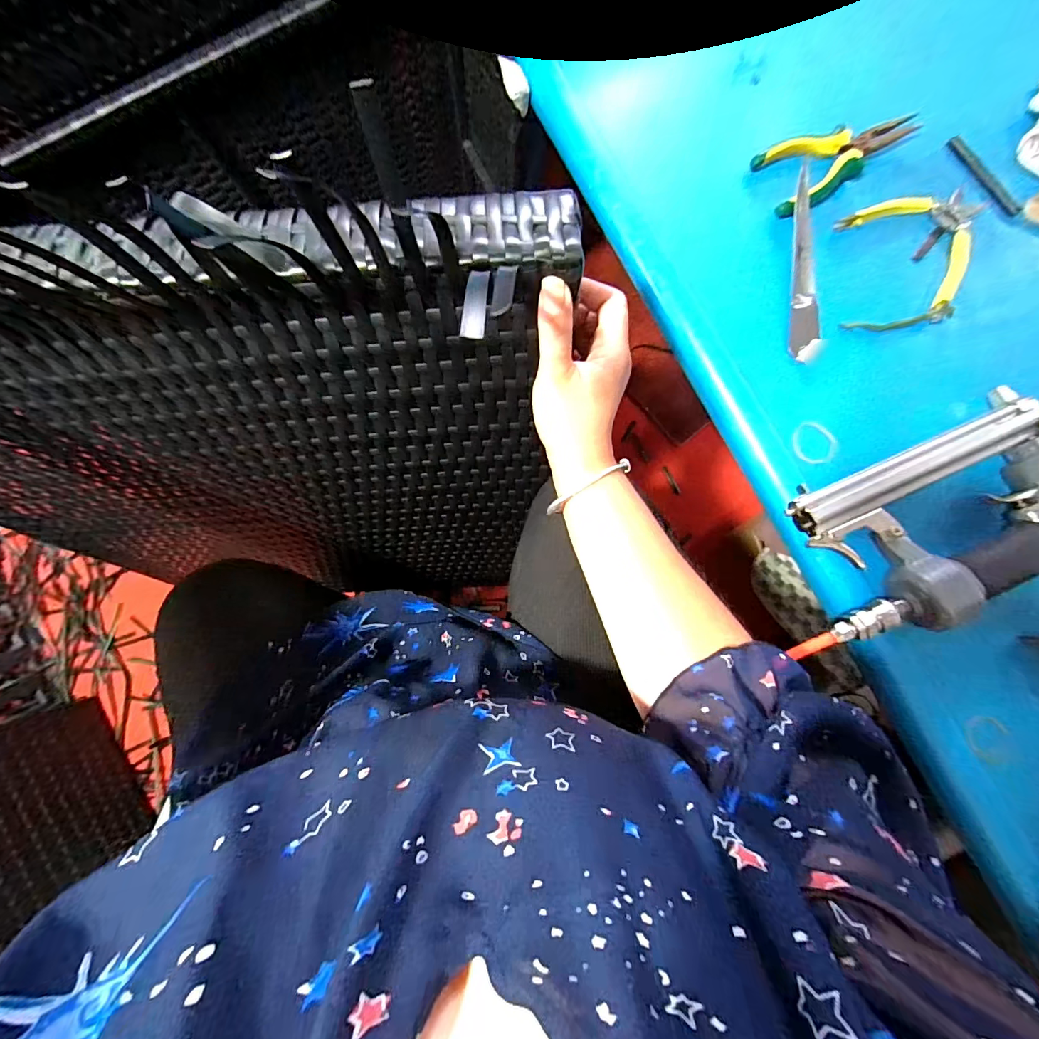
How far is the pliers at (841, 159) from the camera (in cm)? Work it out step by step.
Opposite edges: (750, 168), (919, 126)
Real size across the view: about 16.7 cm
Size in pixels = sqrt((919 - 750)^2 + (168 - 126)^2) = 174 px
Focal length: about 440 px
Depth = focal length * real size / size in pixels = 440 * 16.7 / 174 = 42.2 cm
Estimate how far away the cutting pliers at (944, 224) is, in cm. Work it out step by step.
Opposite edges: (835, 227), (972, 227)
Real size across the view: about 12.8 cm
Size in pixels = 972 - 835 = 137 px
Depth = focal length * real size / size in pixels = 440 * 12.8 / 137 = 41.1 cm
